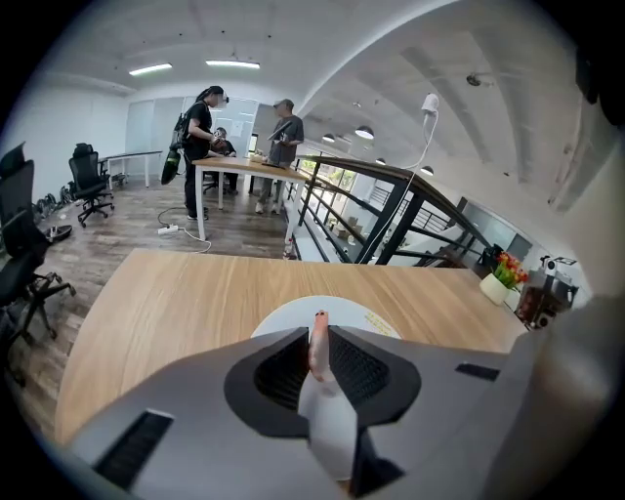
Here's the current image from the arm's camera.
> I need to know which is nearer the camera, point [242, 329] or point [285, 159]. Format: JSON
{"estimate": "point [242, 329]"}
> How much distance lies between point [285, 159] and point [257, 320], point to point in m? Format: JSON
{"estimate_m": 2.3}
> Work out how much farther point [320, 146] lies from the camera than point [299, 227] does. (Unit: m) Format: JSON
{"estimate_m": 4.3}
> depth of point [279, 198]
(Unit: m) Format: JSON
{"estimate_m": 2.2}
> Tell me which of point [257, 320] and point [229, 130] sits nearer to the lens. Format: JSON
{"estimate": "point [257, 320]"}
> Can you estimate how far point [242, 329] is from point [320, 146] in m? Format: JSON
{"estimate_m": 8.1}
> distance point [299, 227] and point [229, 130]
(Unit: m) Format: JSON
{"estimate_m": 3.8}
